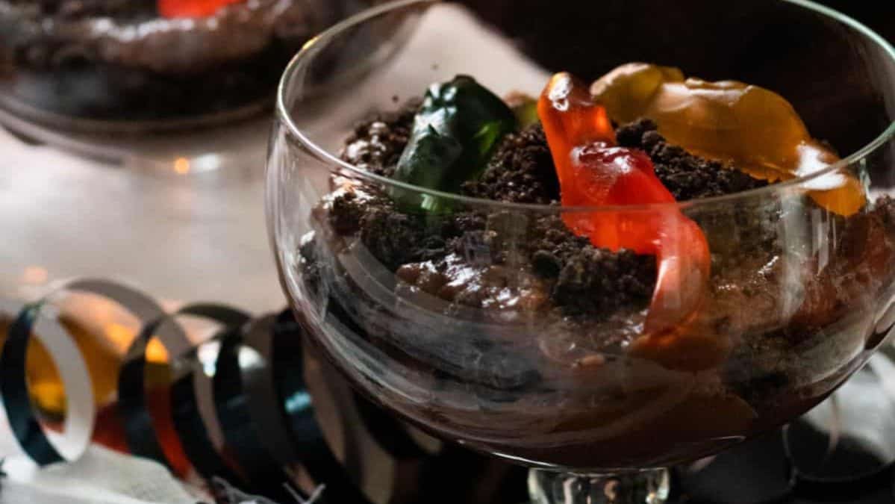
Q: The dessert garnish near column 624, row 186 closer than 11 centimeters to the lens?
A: No.
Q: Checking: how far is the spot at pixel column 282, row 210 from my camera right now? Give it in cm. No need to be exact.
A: 29 centimeters.
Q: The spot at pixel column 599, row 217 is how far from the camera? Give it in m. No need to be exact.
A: 0.24 meters.
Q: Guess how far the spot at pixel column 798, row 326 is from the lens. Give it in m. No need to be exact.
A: 0.26 meters.
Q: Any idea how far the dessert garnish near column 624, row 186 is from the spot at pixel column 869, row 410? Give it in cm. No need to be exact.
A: 13 centimeters.
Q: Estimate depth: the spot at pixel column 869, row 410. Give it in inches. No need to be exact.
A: 14 inches.
